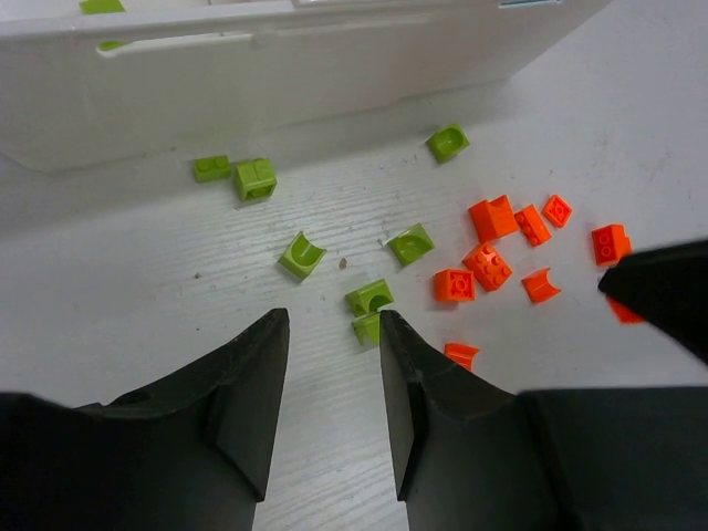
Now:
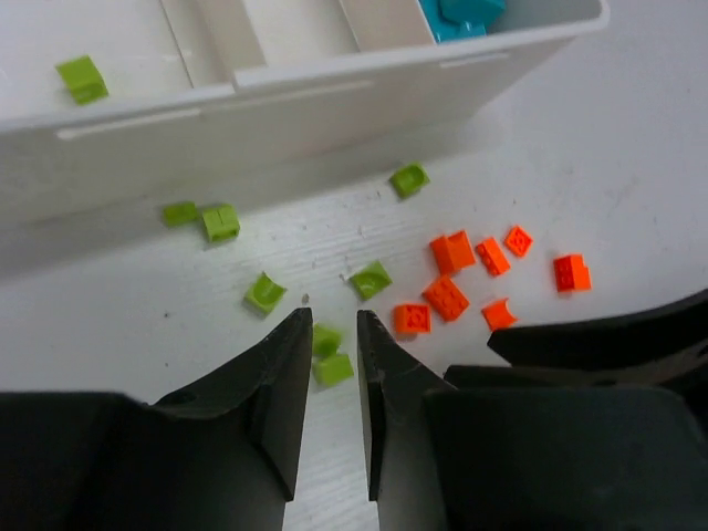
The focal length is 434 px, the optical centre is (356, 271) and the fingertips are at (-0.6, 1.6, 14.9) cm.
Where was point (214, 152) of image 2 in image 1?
[255, 95]
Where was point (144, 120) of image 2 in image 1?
[192, 38]
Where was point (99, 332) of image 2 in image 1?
[124, 293]
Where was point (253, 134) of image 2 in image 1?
[299, 75]
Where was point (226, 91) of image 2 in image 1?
[283, 8]
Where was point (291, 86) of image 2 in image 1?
[351, 9]
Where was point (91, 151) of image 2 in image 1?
[130, 76]
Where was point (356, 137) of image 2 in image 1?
[395, 95]
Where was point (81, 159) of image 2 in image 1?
[118, 88]
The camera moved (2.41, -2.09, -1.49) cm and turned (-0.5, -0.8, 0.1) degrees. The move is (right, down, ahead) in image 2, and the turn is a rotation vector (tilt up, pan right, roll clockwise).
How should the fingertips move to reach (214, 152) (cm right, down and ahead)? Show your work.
In image 1: (255, 95)
Lens distortion: small
Corrected for the turn = (255, 95) rotated by (0.5, 0.8, -0.1) degrees = (261, 91)
Parallax in y = 91 - 152 = -61 px
Pixels from centre = 91 - 271 = -180 px
Depth = (focal length * move down - pixels from centre * move ahead) / parallax = (434 * (-2.09) - (-180) * (-1.49)) / (-61) = (-907.06 - 268.2) / (-61) = -1175.26 / (-61) = 19.3 cm
Right of the camera = (x - centre x) * depth / focal length = (214 - 356) * 19.3 / 434 = -6.3 cm
Down from the camera = (y - centre y) * depth / focal length = (152 - 271) * 19.3 / 434 = -5.3 cm
Offset = (right, down, depth) - fingertips = (-6.3, -5.3, 19.3) - (-0.6, 1.6, 14.9) = (-5.7, -6.9, 4.4) cm
Between the fingers? no
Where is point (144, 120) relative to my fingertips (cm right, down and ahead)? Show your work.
In image 1: (192, 38)
Lens distortion: small
Corrected for the turn = (192, 38) rotated by (0.5, 0.8, -0.1) degrees = (198, 35)
Parallax in y = 35 - 120 = -85 px
Pixels from centre = 35 - 271 = -236 px
Depth = (focal length * move down - pixels from centre * move ahead) / parallax = (434 * (-2.09) - (-236) * (-1.49)) / (-85) = (-907.06 - 351.64) / (-85) = -1258.7 / (-85) = 14.8 cm
Right of the camera = (x - centre x) * depth / focal length = (144 - 356) * 14.8 / 434 = -7.2 cm
Down from the camera = (y - centre y) * depth / focal length = (120 - 271) * 14.8 / 434 = -5.1 cm
Offset = (right, down, depth) - fingertips = (-7.2, -5.1, 14.8) - (-0.6, 1.6, 14.9) = (-6.6, -6.7, -0.1) cm
Between the fingers? no
